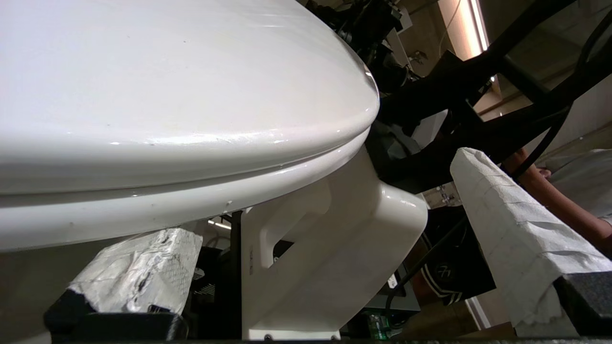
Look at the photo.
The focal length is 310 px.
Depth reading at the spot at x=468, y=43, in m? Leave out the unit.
1.693
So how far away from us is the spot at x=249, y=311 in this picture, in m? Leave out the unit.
0.346
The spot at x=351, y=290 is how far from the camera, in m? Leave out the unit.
0.307
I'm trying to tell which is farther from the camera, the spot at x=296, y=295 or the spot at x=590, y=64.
spot at x=296, y=295
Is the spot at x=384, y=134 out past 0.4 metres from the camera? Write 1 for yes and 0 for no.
0
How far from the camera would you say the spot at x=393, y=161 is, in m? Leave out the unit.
0.246
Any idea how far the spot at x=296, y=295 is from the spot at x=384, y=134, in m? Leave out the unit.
0.173
